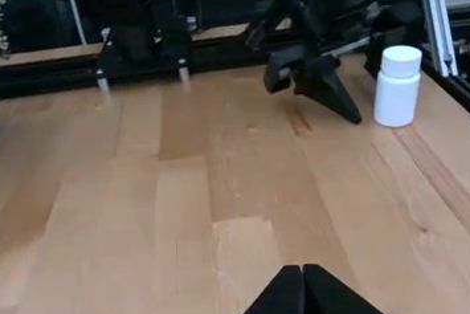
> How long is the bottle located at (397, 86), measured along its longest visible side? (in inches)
3.0 in.
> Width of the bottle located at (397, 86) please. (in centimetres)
3.9 cm.
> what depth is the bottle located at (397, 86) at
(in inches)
16.4 in.
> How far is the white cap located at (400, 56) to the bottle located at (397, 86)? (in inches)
1.1 in.
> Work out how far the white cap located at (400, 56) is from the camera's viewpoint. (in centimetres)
40.7 cm.
